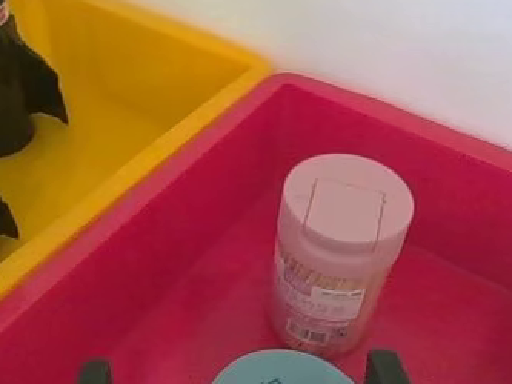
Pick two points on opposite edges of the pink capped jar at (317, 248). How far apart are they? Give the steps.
True span ≈ 4.6 cm
Edge pixels: (278, 237), (391, 270)
Span in the image = √((391 - 278)² + (270 - 237)²) = 118 px
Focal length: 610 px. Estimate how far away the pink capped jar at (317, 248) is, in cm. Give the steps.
Depth = focal length × true span / span in the image = 610 × 4.6 / 118 = 23.8 cm
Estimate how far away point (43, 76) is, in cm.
35.3
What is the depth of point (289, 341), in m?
0.272
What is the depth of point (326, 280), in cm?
23.1
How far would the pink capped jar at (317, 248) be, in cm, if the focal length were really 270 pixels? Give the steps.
Depth = focal length × true span / span in the image = 270 × 4.6 / 118 = 10.5 cm
